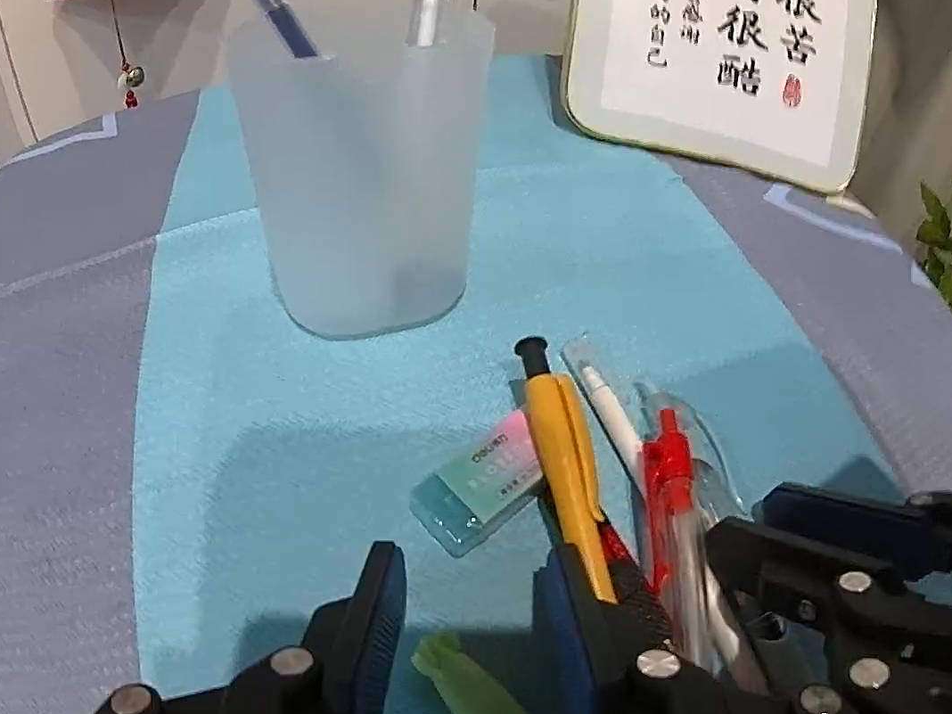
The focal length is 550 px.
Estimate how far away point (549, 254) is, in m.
0.206
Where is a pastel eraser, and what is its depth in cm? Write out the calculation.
Location: (480, 485)
Endpoints: (427, 531), (533, 449)
Apparent span = √((533 − 427)² + (531 − 449)²) = 134 px
Actual span ≈ 3.5 cm
Distance from the camera = focal length × actual span / apparent span = 550 × 3.5 / 134 = 14.4 cm
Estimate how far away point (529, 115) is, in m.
0.278
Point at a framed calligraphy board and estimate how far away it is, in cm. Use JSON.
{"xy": [730, 9], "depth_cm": 21.7}
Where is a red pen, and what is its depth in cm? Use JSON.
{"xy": [668, 482], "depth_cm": 13.7}
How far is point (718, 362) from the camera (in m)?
0.183
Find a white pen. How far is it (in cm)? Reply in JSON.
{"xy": [614, 420], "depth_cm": 16.0}
